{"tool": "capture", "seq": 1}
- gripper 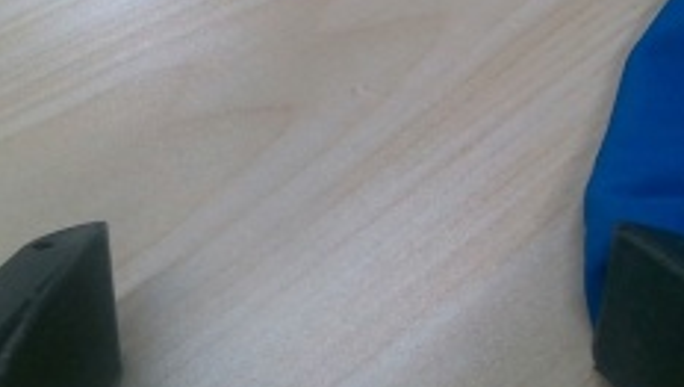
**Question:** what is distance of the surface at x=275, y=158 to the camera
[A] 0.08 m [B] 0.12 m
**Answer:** B

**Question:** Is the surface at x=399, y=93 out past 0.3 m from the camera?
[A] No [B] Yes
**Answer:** A

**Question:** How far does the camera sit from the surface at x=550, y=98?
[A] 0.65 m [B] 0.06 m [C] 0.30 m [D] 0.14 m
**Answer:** D

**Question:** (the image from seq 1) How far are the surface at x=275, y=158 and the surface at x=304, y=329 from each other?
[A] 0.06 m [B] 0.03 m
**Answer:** B

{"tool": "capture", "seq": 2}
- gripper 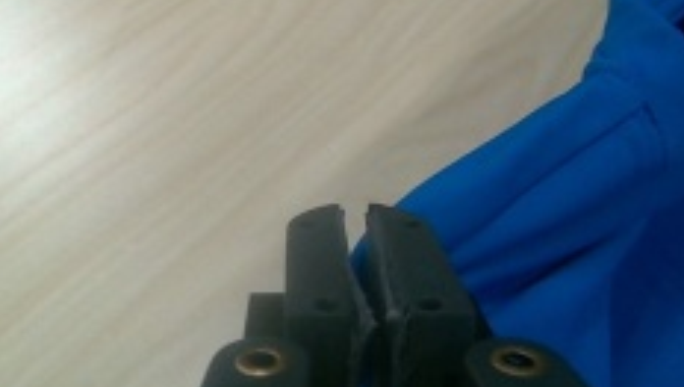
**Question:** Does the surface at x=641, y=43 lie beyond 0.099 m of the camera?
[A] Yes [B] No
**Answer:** A

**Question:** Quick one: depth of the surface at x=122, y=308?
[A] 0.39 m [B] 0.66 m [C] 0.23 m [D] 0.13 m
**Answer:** C

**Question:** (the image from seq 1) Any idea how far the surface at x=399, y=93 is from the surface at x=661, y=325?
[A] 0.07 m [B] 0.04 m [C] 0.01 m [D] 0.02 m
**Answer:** A

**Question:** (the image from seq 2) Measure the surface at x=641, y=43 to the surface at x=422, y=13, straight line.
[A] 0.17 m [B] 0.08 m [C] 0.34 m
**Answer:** A

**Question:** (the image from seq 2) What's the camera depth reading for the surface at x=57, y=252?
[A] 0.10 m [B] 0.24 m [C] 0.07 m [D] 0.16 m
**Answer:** B

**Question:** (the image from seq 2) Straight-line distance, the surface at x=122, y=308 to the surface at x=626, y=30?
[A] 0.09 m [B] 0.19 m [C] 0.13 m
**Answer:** B

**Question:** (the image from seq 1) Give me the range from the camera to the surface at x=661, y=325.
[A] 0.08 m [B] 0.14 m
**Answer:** A

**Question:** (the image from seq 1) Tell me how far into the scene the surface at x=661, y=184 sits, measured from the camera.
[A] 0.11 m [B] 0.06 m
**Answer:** A

